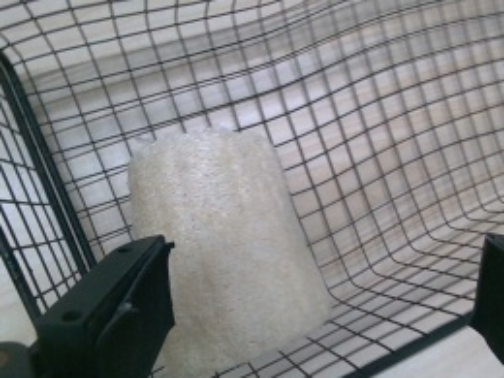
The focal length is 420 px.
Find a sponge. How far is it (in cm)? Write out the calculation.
Pixel: (206, 183)
Edge pixels: (173, 137), (256, 354)
Span in the image = sqrt((256 - 173)^2 + (354 - 137)^2) = 232 px
Actual span: about 7.3 cm
Distance from the camera = focal length * actual span / span in the image = 420 * 7.3 / 232 = 13.2 cm
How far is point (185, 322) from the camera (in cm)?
13.3
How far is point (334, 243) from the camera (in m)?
0.21
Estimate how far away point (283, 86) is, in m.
0.20
